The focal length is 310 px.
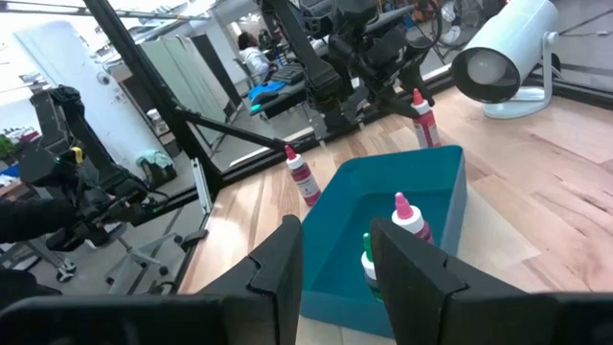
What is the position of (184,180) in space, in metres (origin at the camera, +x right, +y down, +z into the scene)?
(-1.511, 0.073, 3.802)

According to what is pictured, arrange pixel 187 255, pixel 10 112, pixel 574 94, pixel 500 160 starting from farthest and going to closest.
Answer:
1. pixel 10 112
2. pixel 187 255
3. pixel 574 94
4. pixel 500 160

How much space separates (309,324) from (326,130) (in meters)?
0.537

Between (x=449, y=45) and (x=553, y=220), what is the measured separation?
3.912 meters

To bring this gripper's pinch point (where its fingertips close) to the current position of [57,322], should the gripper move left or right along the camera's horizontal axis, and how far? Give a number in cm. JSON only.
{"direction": "left", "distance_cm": 3.9}

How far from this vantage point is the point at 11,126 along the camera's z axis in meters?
3.513

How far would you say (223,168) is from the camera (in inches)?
36.61

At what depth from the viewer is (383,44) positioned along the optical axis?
462 millimetres

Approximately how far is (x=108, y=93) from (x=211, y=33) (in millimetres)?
1670

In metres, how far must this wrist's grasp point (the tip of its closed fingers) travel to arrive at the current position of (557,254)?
0.312

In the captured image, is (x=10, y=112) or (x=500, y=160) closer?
(x=500, y=160)

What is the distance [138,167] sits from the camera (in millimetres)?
3946

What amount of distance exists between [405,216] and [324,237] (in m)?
0.175

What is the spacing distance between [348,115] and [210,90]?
4.872m

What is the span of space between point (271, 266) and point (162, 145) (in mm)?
5374

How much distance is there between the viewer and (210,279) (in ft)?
1.709

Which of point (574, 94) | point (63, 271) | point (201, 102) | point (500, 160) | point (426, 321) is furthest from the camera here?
point (201, 102)

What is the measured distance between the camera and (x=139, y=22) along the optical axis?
172.36 inches

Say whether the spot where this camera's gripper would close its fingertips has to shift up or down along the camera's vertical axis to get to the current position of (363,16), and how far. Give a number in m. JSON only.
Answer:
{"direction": "up", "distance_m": 0.252}

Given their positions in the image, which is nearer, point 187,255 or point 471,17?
point 187,255

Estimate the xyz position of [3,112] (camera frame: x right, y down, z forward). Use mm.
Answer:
(-3425, -699, 3468)

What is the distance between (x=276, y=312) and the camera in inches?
2.38

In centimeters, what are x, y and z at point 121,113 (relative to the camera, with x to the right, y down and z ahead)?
(-248.2, -81.3, 410.5)

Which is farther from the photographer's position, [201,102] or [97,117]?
[201,102]

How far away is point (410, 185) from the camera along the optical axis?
0.480m

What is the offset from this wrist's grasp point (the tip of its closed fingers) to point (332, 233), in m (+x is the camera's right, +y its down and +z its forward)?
(0.027, 0.068, 0.349)

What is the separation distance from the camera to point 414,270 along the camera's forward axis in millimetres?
71
